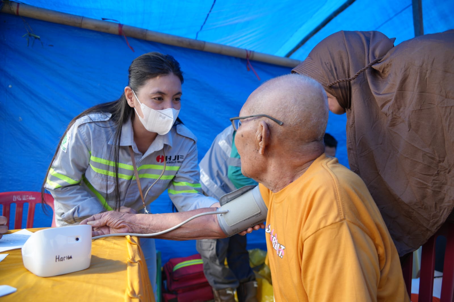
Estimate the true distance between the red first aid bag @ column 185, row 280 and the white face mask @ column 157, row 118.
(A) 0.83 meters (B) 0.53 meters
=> A
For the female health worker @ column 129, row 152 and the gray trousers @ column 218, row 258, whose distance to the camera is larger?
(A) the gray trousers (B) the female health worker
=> A
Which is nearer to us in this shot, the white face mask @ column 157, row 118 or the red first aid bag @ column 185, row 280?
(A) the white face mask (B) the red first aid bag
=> A
